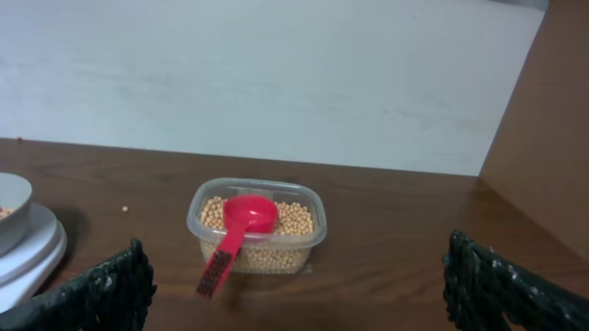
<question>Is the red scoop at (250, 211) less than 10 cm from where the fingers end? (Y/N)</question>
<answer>N</answer>
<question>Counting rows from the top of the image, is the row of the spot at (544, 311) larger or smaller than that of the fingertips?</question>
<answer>Larger</answer>
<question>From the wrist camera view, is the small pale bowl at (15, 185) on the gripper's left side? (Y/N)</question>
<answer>Y</answer>
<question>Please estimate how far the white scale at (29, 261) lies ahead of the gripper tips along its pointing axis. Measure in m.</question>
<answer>0.148 m</answer>
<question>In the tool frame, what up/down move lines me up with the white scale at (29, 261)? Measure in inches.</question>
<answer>Down 5.3 in</answer>
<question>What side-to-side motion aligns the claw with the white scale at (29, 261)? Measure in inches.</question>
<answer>Left 10.0 in</answer>
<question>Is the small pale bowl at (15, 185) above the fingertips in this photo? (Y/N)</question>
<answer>Y</answer>
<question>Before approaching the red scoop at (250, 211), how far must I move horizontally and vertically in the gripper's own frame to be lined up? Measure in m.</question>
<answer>Left 0.052 m, down 0.136 m</answer>
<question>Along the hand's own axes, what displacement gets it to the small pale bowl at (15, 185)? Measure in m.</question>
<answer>Left 0.297 m, down 0.081 m, forward 0.204 m</answer>
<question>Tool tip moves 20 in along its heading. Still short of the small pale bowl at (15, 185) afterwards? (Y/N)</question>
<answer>N</answer>
